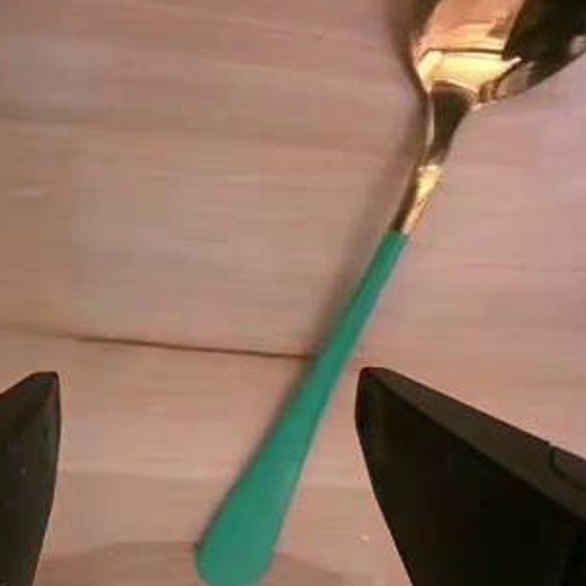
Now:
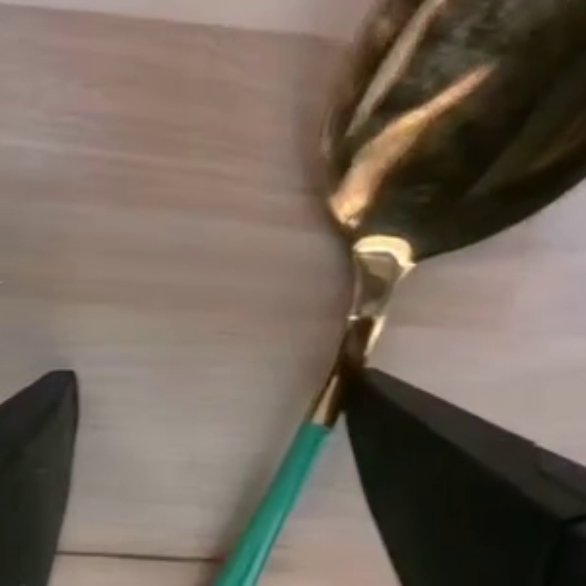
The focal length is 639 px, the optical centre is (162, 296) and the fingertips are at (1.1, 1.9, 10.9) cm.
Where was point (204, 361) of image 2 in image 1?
[309, 187]
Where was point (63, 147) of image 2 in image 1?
[220, 17]
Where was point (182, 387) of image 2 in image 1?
[291, 209]
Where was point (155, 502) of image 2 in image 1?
[263, 307]
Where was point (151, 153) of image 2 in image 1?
[282, 22]
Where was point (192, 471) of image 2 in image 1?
[293, 280]
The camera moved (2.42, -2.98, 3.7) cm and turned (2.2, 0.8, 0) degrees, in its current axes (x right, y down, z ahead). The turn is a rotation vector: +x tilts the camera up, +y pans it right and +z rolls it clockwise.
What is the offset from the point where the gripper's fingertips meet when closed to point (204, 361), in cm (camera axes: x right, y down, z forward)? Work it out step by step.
Same point in image 1: (309, 187)
Lens distortion: small
Corrected for the turn = (309, 187) rotated by (-2.2, -0.8, 0) degrees = (299, 212)
Disparity in y = 212 - 361 = -149 px
Pixels from centre = 212 - 296 = -84 px
Depth = (focal length * move down - pixels from centre * move ahead) / disparity = (639 * (-2.98) - (-84) * 3.7) / (-149) = (-1904.22 - (-310.8)) / (-149) = -1593.42 / (-149) = 10.7 cm
Right of the camera = (x - centre x) * depth / focal length = (204 - 162) * 10.7 / 639 = 0.7 cm
Down from the camera = (y - centre y) * depth / focal length = (361 - 296) * 10.7 / 639 = 1.1 cm
From the fingertips = (right, down, depth) - fingertips = (0.7, 1.1, 10.7) - (1.1, 1.9, 10.9) = (-0.4, -0.8, -0.2) cm
Between the fingers? yes
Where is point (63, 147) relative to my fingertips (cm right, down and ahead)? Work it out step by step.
Same point in image 1: (220, 17)
Lens distortion: small
Corrected for the turn = (220, 17) rotated by (-2.2, -0.8, 0) degrees = (210, 46)
Disparity in x = 210 - 63 = 147 px
Pixels from centre = 210 - 162 = 48 px
Depth = (focal length * move right - pixels from centre * move ahead) / disparity = (639 * 2.42 - 48 * 3.7) / 147 = (1546.38 - 177.6) / 147 = 1368.78 / 147 = 9.3 cm
Right of the camera = (x - centre x) * depth / focal length = (63 - 162) * 9.3 / 639 = -1.4 cm
Down from the camera = (y - centre y) * depth / focal length = (147 - 296) * 9.3 / 639 = -2.2 cm
From the fingertips = (right, down, depth) - fingertips = (-1.4, -2.2, 9.3) - (1.1, 1.9, 10.9) = (-2.5, -4.1, -1.6) cm
Between the fingers? no
